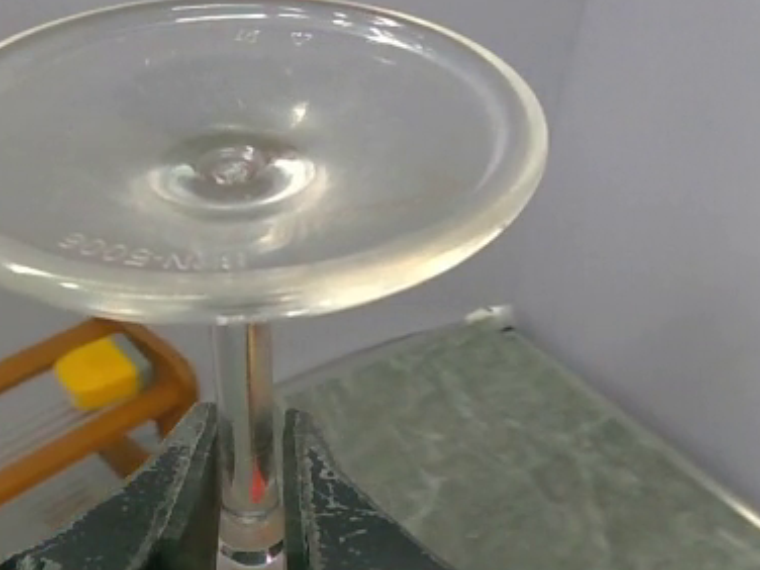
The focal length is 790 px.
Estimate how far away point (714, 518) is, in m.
0.817
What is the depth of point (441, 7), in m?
0.780
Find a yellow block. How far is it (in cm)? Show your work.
Location: (106, 370)
Opposite edges: (64, 387), (142, 357)
Apparent size = sqrt((142 - 64)^2 + (387 - 357)^2) = 84 px
Real size ≈ 5.1 cm
Distance from the camera = focal length * real size / apparent size = 790 * 5.1 / 84 = 48.0 cm
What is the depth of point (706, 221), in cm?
82.4
